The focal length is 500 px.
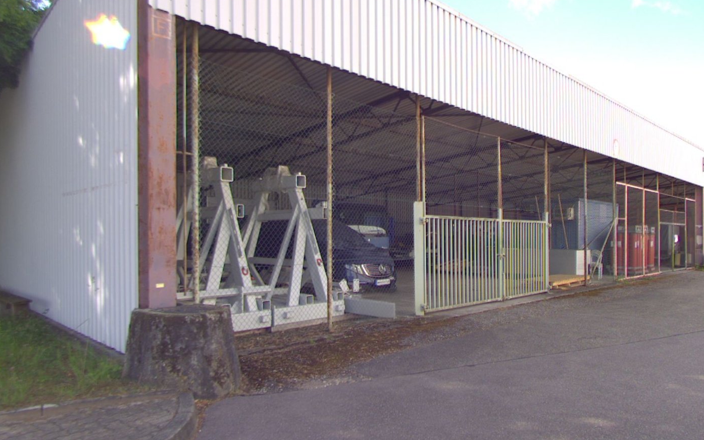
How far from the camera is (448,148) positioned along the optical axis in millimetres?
20710

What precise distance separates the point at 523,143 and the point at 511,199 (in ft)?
61.5

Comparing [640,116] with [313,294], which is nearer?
[313,294]

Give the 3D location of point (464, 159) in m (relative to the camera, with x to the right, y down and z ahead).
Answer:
(5.24, -2.68, 23.09)

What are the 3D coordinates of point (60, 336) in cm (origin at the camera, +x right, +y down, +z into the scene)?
(-421, 163, 738)

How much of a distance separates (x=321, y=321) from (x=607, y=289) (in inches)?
358

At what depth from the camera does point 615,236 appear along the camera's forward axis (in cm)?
1880

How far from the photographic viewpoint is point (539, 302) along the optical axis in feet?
35.9

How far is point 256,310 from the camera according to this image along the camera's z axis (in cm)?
748

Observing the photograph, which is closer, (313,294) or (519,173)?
(313,294)

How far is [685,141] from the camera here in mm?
20880

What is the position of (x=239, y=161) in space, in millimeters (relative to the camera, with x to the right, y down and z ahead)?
(-4556, -2277, 20678)

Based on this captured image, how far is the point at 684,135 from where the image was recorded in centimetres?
2063

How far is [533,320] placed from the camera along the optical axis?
29.4 ft

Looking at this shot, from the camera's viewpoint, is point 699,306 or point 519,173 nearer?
point 699,306

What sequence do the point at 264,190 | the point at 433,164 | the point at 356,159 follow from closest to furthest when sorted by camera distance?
the point at 264,190, the point at 356,159, the point at 433,164

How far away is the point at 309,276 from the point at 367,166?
48.7 feet

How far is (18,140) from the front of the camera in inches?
417

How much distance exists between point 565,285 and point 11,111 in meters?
14.2

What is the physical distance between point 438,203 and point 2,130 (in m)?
23.3

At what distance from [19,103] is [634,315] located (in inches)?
507

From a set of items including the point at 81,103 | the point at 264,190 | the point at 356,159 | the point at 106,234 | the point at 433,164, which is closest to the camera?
the point at 106,234

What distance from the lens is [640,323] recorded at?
862cm
